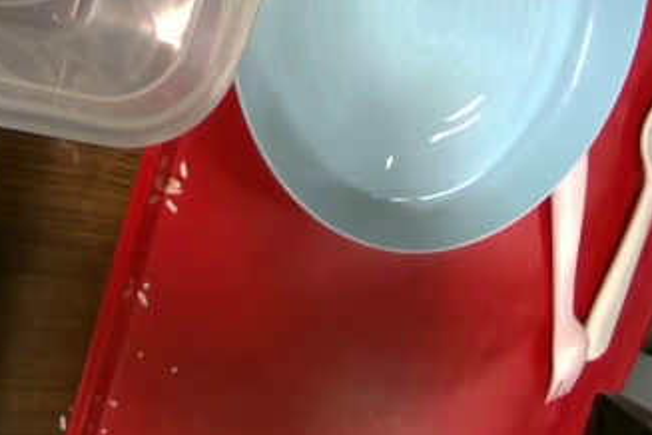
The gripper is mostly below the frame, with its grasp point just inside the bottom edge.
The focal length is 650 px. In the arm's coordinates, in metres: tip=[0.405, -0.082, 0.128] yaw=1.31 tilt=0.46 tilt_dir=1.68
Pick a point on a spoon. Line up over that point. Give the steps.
Spoon: pixel (633, 226)
Spot straight below the gripper: (98, 185)
Gap right in the image ≈ 0.261 m
Gap up in the image ≈ -0.047 m
Image right, in the arm's axes = (cos(yaw), sin(yaw)) = (cos(1.31), sin(1.31)) = (0.258, 0.966)
Image up, in the arm's axes = (-sin(yaw), cos(yaw)) = (-0.966, 0.258)
Move = gap right × image right + gap up × image up = 0.261 × (0.258, 0.966) + (-0.047) × (-0.966, 0.258) = (0.113, 0.240) m
Target = tip + move = (0.405, -0.082) + (0.113, 0.240) = (0.518, 0.158) m
Length of the move = √(0.113² + 0.240²) = 0.265 m
Lined up before the move (within 0.02 m)? 0.265 ≥ 0.02, so no
